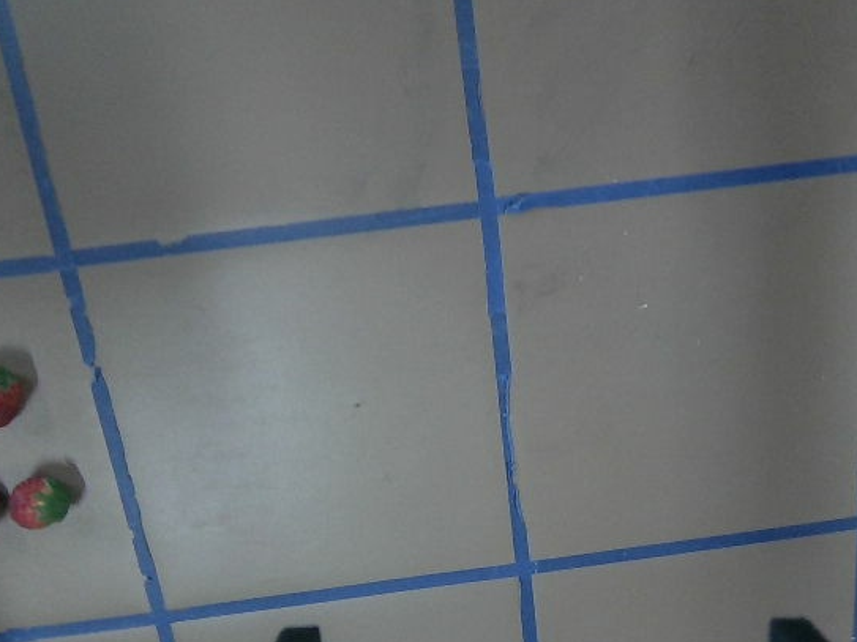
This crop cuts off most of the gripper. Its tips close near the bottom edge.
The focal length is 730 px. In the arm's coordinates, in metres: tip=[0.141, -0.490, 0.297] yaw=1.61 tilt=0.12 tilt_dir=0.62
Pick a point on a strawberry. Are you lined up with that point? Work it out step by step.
Strawberry: at (0, 388)
Spot straight below the gripper: (476, 372)
Offset right in the image ≈ -0.269 m
Offset up in the image ≈ 0.007 m (measured in the arm's xy plane; from this camera angle, the point appears below the landing spot)
Image right, in the arm's axes = (cos(yaw), sin(yaw)) = (cos(1.61), sin(1.61)) = (-0.039, 0.999)
Image up, in the arm's axes = (-sin(yaw), cos(yaw)) = (-0.999, -0.039)
Move = offset right × image right + offset up × image up = -0.269 × (-0.039, 0.999) + 0.007 × (-0.999, -0.039) = (0.003, -0.269) m
Goal = tip + move = (0.141, -0.490) + (0.003, -0.269) = (0.144, -0.759) m
Distance to move = √(0.003² + (-0.269)²) = 0.269 m
Lined up (within 0.02 m)? 0.269 ≥ 0.02, so no
